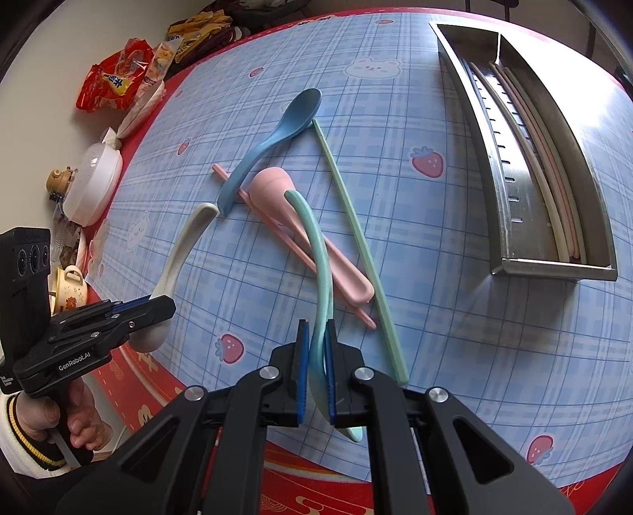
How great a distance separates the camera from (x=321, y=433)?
5.37 inches

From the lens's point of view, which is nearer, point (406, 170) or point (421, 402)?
point (421, 402)

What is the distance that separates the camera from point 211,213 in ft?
0.541

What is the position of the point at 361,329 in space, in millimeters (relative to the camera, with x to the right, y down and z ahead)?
(29, 41, 147)

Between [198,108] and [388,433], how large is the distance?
0.460 metres

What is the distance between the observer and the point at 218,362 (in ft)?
0.588

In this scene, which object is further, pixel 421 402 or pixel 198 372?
pixel 198 372

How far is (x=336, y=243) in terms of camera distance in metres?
0.167

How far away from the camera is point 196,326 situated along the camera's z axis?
19.7 cm

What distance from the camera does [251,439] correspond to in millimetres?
50

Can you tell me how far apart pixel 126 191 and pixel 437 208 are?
0.497m

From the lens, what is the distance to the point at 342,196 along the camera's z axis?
0.168 m

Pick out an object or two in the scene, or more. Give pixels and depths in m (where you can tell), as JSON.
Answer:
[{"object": "white lidded bowl", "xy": [92, 182]}, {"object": "blue spoon", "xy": [276, 134], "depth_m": 0.199}, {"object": "green spoon", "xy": [316, 246], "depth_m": 0.121}, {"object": "green chopstick", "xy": [359, 237], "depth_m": 0.155}, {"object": "pink chopstick", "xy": [225, 174]}, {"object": "small cup", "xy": [69, 288]}]

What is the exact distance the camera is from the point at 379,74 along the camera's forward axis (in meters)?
0.196

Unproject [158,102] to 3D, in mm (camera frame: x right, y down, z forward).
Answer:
(-419, -431, 446)

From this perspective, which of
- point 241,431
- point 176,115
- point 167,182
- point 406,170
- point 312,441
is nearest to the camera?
point 241,431

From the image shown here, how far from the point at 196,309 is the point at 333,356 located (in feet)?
0.522

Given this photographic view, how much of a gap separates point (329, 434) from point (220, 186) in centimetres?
24.1
